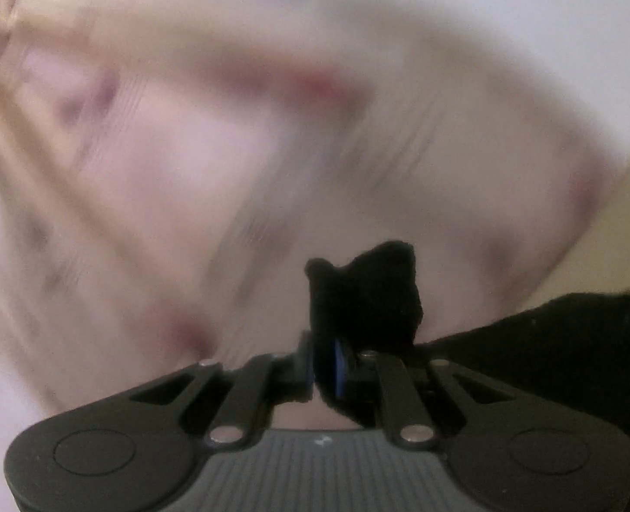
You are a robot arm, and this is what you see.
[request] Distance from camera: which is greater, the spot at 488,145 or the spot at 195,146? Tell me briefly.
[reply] The spot at 195,146, I'd say.
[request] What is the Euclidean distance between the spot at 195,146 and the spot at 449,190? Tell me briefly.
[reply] Estimated: 349 millimetres.
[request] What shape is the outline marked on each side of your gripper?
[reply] Oval
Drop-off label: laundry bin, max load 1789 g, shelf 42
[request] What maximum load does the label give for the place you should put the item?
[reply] 1789 g
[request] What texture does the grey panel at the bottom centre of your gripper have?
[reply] Ridged
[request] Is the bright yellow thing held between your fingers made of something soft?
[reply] It's black, not yellow.
